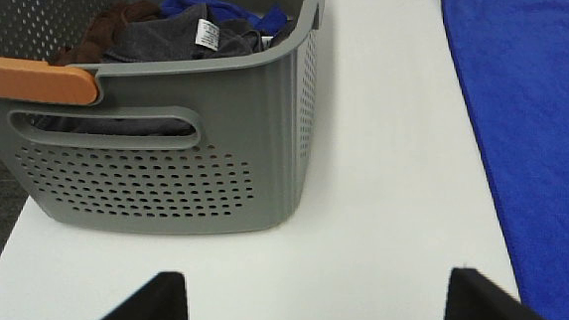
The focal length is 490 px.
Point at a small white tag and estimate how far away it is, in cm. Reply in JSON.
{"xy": [208, 36], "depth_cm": 50.5}
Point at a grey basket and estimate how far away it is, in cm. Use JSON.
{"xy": [231, 177], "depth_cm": 36.1}
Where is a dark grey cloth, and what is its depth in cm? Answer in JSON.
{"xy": [165, 39], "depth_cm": 49.5}
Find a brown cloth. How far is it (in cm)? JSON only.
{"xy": [110, 23], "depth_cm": 52.7}
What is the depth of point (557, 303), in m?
0.385
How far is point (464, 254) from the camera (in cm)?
41.4
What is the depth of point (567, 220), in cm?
43.6
